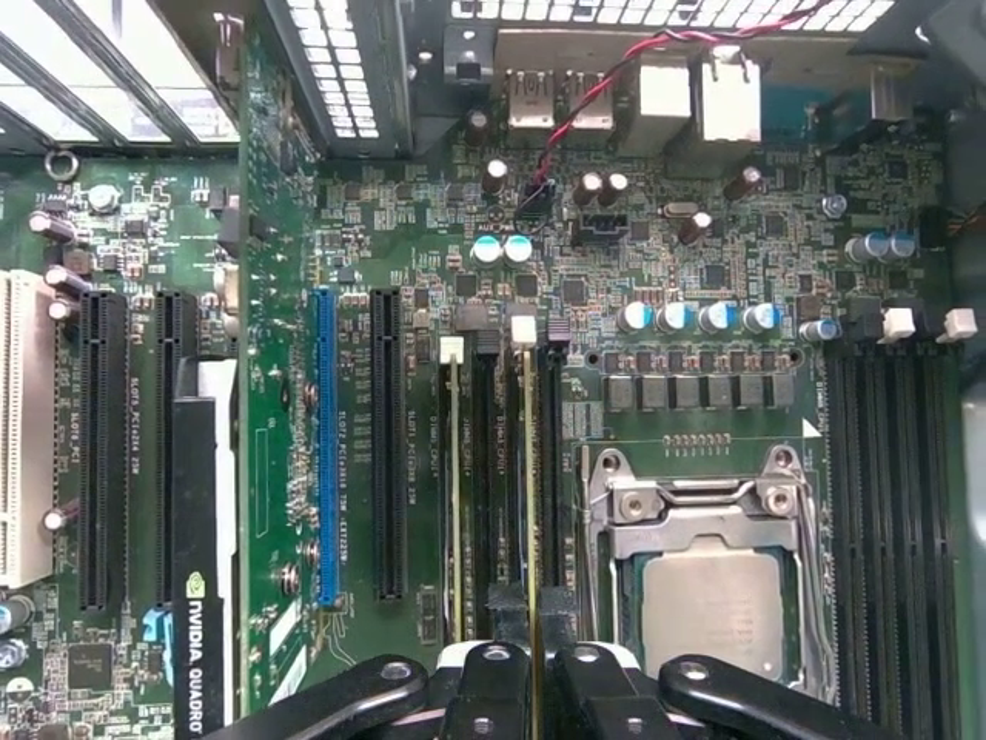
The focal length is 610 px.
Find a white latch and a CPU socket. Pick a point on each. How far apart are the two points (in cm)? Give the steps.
White latch: at (524, 327), depth ≈ 17.0 cm
CPU socket: at (709, 586), depth ≈ 18.3 cm
Gap across the image ≈ 9.5 cm
Depth gap = 18.3 - 17.0 = 1.3 cm
Straight-line distance = √(gap across the image² + depth gap²) = √(9.5² + 1.3²) = 9.6 cm
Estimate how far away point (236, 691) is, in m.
0.11
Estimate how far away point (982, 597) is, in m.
0.19
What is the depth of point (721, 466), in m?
0.19
